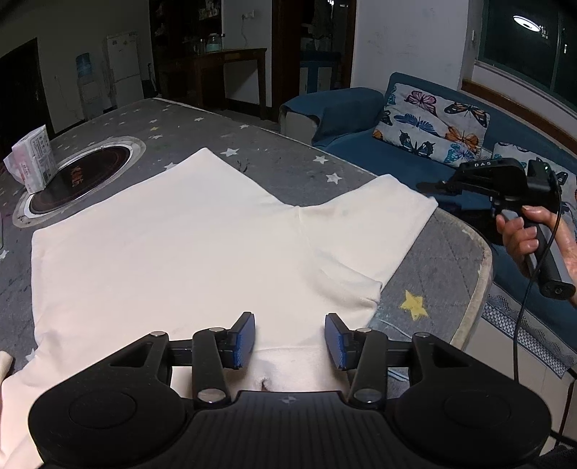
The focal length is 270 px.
| estimated 3D distance, the spot at pixel (235, 272) to the blue sofa seen at (384, 157) (centimeters) | 111 |
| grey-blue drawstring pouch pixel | Not in view. |
| deeper object, the cream white T-shirt seen at (173, 245) vs the spot at pixel (108, 289) | cream white T-shirt seen at (173, 245) |
